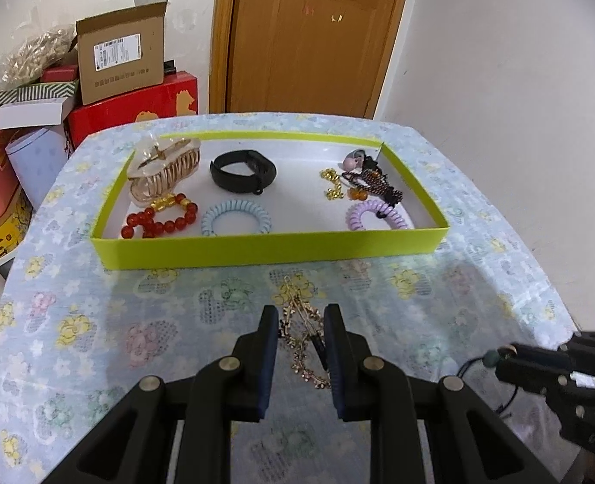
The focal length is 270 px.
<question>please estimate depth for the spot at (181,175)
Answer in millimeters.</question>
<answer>Its depth is about 231 mm.</answer>
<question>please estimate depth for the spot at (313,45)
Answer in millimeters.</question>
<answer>Its depth is about 848 mm.</answer>
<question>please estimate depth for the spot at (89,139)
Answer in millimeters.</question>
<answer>Its depth is about 293 mm.</answer>
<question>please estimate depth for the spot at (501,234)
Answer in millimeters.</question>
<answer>Its depth is about 268 mm.</answer>
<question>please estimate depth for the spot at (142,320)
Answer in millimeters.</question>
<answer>Its depth is about 142 mm.</answer>
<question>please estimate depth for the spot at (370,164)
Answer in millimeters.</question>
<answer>Its depth is about 287 mm.</answer>
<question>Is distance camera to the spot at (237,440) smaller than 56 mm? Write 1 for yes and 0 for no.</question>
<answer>0</answer>
